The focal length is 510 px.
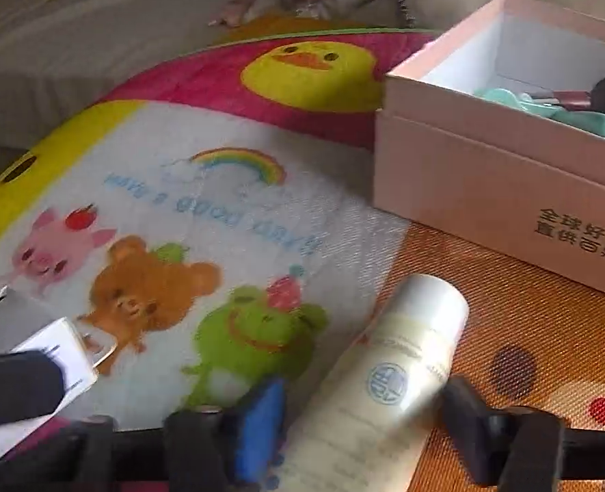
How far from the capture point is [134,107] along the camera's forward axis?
1.072ft

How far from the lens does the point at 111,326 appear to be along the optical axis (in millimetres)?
193

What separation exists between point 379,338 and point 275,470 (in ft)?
0.155

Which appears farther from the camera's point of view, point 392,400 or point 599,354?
point 599,354

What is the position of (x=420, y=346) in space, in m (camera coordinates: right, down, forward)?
(0.032, 0.028, 0.137)

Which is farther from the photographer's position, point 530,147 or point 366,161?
point 366,161

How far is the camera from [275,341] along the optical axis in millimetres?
187

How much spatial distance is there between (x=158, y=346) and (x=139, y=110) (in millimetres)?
192

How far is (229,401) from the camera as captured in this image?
0.552 feet

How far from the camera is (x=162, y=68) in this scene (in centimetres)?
39.0

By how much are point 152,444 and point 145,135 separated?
23.9 cm

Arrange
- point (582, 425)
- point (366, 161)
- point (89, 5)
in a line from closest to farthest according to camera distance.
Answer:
1. point (582, 425)
2. point (366, 161)
3. point (89, 5)

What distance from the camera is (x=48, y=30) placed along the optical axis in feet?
2.613

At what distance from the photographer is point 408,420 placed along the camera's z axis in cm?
12.4

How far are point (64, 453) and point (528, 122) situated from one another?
0.578ft

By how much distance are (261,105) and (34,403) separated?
0.239 meters

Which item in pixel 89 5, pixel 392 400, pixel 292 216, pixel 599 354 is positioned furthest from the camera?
pixel 89 5

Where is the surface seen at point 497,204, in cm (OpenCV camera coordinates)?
(7.9, -1.7, 19.7)

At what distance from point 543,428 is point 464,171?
0.133 meters

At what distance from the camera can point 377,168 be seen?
0.735ft

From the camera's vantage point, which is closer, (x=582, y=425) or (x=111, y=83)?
(x=582, y=425)

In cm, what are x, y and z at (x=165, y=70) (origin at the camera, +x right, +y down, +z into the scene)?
(-11.0, -13.8, 37.9)

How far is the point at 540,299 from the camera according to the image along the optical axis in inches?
7.53
